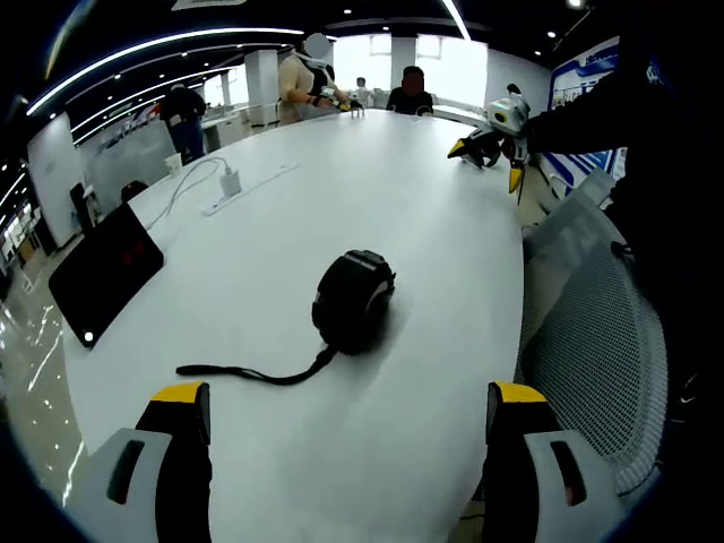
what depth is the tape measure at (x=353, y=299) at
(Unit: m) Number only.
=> 0.186
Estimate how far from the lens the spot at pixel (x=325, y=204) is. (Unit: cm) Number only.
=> 45.5
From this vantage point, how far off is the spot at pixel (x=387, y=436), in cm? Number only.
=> 18.1
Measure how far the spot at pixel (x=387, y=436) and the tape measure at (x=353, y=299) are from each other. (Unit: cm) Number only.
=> 13.1
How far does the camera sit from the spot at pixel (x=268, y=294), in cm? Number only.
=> 29.5
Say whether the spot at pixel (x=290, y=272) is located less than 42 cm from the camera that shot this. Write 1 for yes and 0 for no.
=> 1
